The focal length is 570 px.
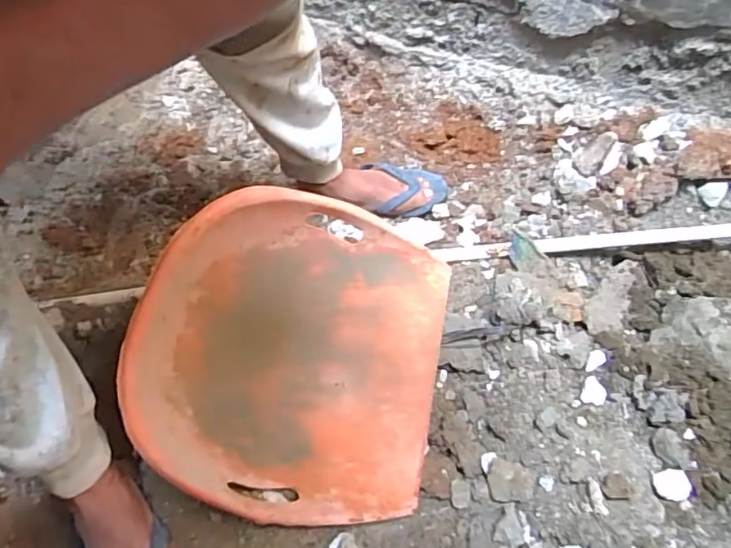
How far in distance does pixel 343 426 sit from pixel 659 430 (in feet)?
1.420

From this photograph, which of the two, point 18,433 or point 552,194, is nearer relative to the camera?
point 18,433

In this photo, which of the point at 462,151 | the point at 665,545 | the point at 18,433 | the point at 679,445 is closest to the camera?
the point at 18,433

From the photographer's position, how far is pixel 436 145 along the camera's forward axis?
1.211 metres

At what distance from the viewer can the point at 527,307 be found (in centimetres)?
83.2

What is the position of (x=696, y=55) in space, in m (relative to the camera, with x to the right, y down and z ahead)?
(0.626, -0.414, 1.051)

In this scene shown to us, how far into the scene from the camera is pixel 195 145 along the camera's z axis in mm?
1211

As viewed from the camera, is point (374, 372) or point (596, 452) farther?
point (374, 372)

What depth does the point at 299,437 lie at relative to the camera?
2.620 feet

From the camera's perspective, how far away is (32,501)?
2.596 feet

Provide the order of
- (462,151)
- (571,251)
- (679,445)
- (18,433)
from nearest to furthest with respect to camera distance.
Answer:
1. (18,433)
2. (679,445)
3. (571,251)
4. (462,151)

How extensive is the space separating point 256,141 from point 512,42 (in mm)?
565

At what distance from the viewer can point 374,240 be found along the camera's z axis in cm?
89.6

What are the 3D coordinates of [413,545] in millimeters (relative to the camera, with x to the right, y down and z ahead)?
(62, 344, 728)

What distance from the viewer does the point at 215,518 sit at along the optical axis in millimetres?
735

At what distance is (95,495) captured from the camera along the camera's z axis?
26.74 inches

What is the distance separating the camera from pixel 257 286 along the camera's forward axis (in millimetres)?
884

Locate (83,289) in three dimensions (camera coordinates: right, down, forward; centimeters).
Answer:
(-48.1, 2.6, 100.8)

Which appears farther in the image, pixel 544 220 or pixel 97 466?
pixel 544 220

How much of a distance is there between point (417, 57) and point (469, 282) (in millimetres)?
591

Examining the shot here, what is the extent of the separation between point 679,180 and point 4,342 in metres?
1.011

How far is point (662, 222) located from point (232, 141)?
0.850m

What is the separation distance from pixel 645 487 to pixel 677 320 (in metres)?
0.262
